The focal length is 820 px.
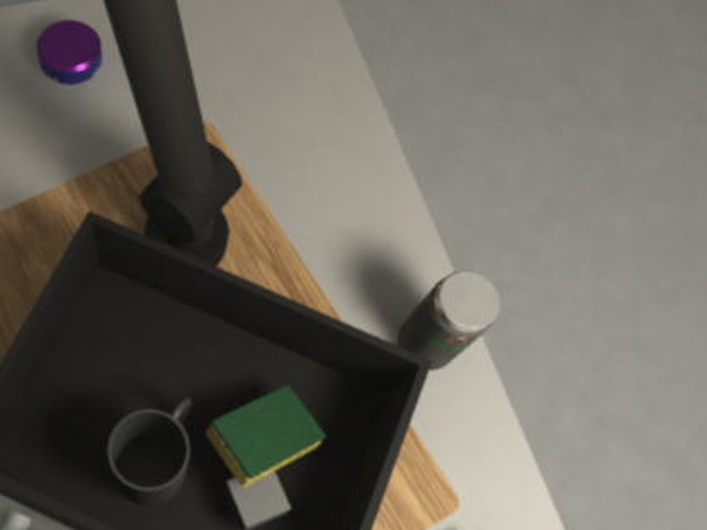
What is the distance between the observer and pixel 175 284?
921 millimetres

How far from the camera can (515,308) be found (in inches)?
75.11

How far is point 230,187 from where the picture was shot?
0.881 m

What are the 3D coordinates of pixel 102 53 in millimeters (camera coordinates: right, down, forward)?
(-340, -290, 1086)

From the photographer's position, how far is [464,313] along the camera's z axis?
0.880 m

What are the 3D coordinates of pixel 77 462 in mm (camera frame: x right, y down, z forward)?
(-302, 219, 857)

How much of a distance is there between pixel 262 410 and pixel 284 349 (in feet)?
0.391

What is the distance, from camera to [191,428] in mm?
904

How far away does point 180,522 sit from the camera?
86.0 cm

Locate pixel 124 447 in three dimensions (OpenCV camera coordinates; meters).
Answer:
(-0.251, 0.203, 0.873)

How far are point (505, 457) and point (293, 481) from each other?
250 millimetres

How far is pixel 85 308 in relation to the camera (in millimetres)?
931

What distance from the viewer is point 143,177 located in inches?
40.27

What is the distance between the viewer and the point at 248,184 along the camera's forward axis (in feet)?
3.455
